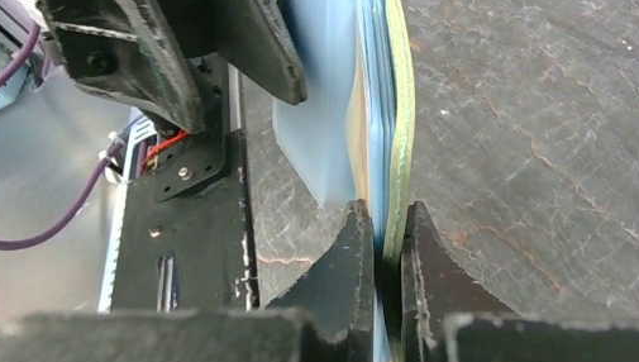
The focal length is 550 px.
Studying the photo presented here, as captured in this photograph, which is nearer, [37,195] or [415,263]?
[415,263]

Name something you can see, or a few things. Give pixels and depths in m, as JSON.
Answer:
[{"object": "holder", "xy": [392, 60], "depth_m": 0.120}]

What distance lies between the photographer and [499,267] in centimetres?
29.4

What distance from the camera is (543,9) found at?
39.4cm

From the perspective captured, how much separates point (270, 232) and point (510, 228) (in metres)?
0.172

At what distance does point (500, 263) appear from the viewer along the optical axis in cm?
29.5

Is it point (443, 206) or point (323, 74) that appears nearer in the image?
point (323, 74)

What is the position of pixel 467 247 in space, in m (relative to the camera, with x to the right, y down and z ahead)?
(0.087, 0.039, 0.311)

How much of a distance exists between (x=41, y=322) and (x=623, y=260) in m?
0.283

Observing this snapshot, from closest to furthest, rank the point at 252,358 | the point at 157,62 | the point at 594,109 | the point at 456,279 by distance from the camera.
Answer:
the point at 252,358, the point at 456,279, the point at 157,62, the point at 594,109

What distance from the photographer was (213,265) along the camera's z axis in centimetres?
40.6

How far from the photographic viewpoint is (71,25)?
7.90 inches

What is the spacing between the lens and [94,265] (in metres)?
0.476

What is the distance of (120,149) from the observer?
562 mm

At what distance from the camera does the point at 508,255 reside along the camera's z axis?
0.295 m

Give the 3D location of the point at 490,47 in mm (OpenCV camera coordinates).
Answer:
(130, -102, 398)

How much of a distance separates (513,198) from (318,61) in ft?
0.602

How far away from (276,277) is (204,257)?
0.230ft
